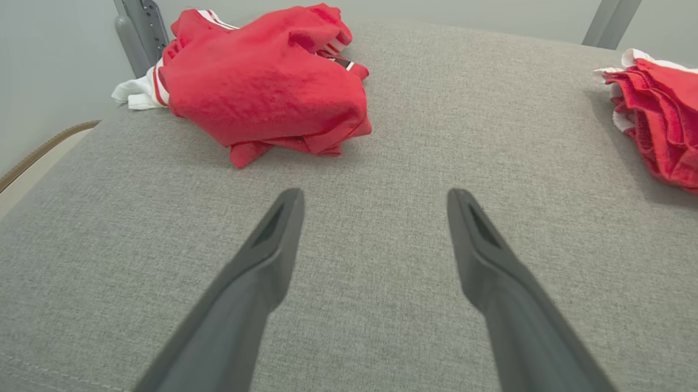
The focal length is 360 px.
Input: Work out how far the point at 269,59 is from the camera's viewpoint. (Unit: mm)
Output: 209
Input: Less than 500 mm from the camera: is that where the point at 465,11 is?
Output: no
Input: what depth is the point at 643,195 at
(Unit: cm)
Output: 24.3
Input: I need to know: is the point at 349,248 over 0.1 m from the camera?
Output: yes
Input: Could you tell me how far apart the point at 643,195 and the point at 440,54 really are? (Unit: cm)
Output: 23.4
